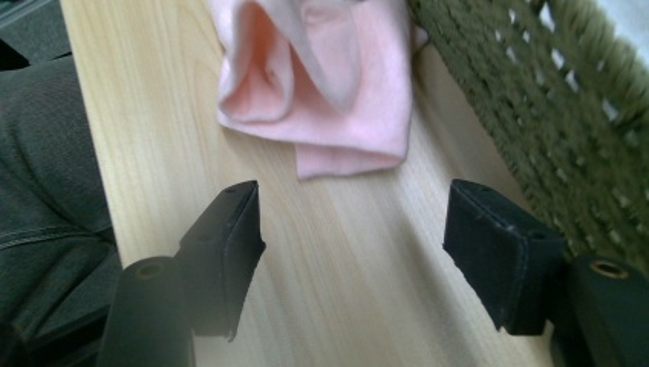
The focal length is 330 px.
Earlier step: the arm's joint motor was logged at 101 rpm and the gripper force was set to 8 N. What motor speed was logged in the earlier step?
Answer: 101 rpm
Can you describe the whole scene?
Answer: A light wood-grain surface fills the middle of the view, with a folded pink cloth lying near the top. A green woven object with something white behind its edge is on the right, and dark fabric that looks like a trouser leg is on the left. Two dark gripper jaws reach in from the lower corners.
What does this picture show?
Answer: A close view past two dark gripper jaws shows a folded pink cloth on a light wooden surface, next to a green woven object.
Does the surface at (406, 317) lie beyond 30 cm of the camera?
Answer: no
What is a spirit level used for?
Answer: It is used to check whether a surface is perfectly horizontal or vertical.
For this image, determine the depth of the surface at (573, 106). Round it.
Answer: 10 cm
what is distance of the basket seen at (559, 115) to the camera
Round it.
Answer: 10 cm
